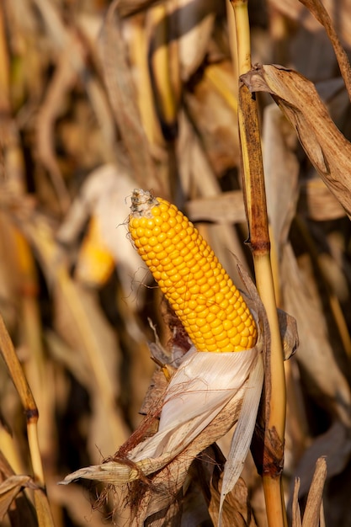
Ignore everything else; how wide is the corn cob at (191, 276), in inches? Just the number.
1.8
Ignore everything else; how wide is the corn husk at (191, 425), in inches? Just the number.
3.2
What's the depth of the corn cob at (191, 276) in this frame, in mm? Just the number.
706
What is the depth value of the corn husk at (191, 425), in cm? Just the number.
71.7
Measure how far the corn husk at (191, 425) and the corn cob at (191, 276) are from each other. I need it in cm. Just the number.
11.1
